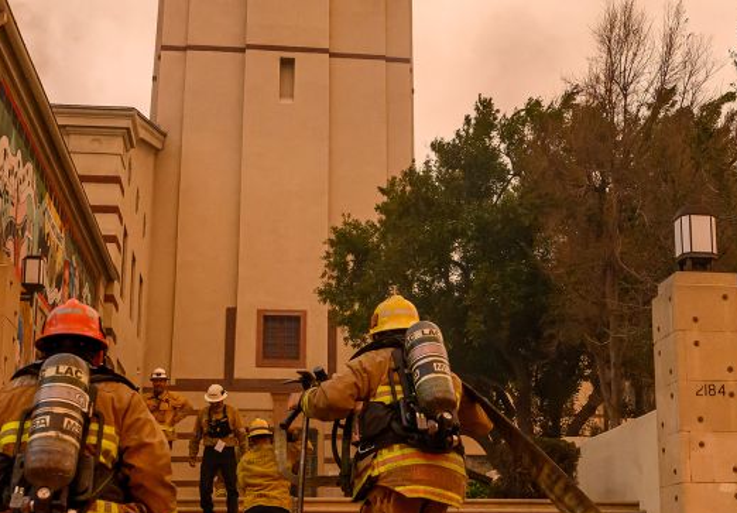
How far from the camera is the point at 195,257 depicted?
3668cm

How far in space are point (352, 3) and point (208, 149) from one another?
23.9 ft

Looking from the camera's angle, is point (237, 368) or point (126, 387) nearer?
point (126, 387)

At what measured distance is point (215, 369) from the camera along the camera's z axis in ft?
116

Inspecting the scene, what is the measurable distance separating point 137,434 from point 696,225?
1102 centimetres

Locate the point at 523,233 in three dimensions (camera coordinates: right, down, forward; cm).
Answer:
(373, -53, 2687)

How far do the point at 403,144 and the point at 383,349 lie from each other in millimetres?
32332

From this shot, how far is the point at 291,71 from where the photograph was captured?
38105mm

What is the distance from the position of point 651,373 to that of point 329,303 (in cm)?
1132

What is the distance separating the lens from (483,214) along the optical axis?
1060 inches

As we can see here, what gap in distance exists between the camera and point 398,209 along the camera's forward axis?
99.2 feet

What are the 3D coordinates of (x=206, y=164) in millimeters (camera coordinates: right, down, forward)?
(-5400, -3049, 37397)

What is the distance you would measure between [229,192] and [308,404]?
3165 centimetres

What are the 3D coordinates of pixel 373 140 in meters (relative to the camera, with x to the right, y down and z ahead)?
(0.17, -3.89, 37.78)

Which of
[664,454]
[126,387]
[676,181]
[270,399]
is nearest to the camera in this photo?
[126,387]

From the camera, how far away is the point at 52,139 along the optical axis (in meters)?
21.3

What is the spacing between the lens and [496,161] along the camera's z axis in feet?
97.5

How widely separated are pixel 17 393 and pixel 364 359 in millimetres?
1957

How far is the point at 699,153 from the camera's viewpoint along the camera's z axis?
73.1ft

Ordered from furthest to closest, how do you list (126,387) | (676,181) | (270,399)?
(270,399)
(676,181)
(126,387)

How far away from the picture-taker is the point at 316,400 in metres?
5.86

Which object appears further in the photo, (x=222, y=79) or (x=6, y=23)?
(x=222, y=79)

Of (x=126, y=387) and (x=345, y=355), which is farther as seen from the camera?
(x=345, y=355)
